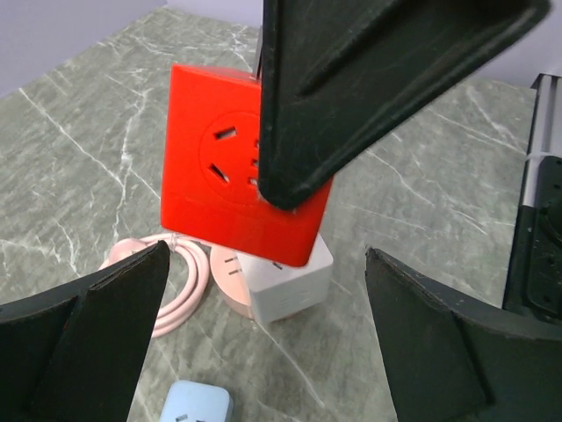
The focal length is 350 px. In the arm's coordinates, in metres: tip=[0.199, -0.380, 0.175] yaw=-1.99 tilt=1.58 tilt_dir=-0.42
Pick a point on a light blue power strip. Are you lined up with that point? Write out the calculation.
Light blue power strip: at (191, 402)
Where the gripper would land if lowered straight down: (266, 254)
Offset right in the picture ≈ -0.060 m
Offset up in the picture ≈ -0.032 m
Picture right, in the arm's axes = (cos(yaw), sin(yaw)) = (cos(-1.99), sin(-1.99)) = (-0.407, -0.913)
Picture up, in the arm's axes = (-sin(yaw), cos(yaw)) = (0.913, -0.407)
Move = offset right · picture right + offset up · picture up = -0.060 · (-0.407, -0.913) + (-0.032) · (0.913, -0.407) = (-0.005, 0.068) m
New position = tip + move = (0.199, -0.380) + (-0.005, 0.068) = (0.194, -0.312) m
Distance to move = √((-0.005)² + 0.068²) = 0.068 m
Lined up (within 0.02 m)? 0.068 ≥ 0.02, so no
